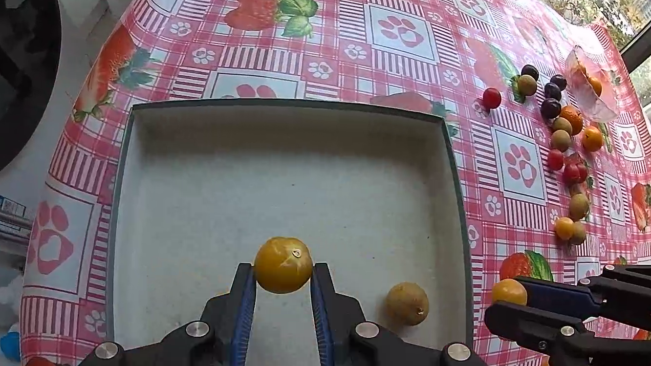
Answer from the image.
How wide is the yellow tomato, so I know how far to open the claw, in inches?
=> I'd put it at 0.9 in.
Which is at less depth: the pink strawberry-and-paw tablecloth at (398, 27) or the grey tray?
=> The grey tray, I think.
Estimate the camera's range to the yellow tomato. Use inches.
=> It's roughly 4.4 in from the lens.
